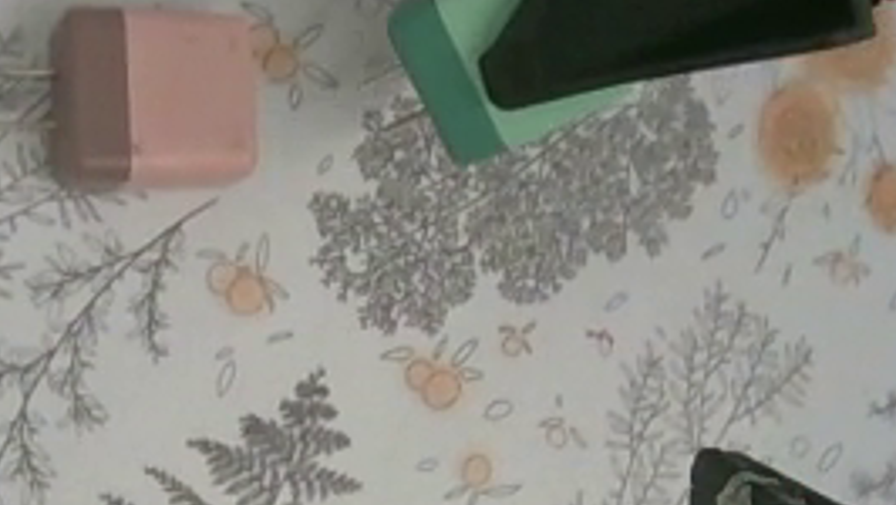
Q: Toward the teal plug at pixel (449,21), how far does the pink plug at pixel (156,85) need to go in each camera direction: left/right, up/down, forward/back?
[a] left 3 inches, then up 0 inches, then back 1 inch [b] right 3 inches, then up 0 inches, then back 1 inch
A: [b]
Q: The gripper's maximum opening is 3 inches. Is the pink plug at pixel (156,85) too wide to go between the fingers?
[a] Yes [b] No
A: [b]
